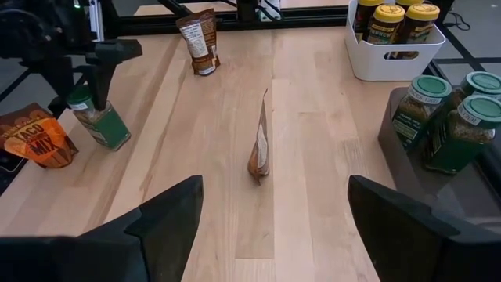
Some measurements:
**In the approach direction, what's the distance between the fingertips and the green-lidded spice jar at (103,124)?
A: 7.7 cm
B: 52.1 cm
C: 27.5 cm
D: 14.6 cm**
C

**How far ahead of the fingertips is the crinkly orange-brown packet at (34,137), measured along the gripper's pointing direction?
A: 24.5 cm
B: 16.5 cm
C: 36.4 cm**
A

**if the hand moves 37 cm straight ahead, does it still fall short of the orange-brown spice packet at (258,164)
A: No
B: Yes**
A

**Sighting down the gripper, is the orange-brown spice packet at (258,164) within 5 cm of that line?
A: No
B: Yes**
A

**Sideways adjustment for the green-lidded spice jar at (103,124)?
A: 23.9 cm right
B: 23.9 cm left**
B

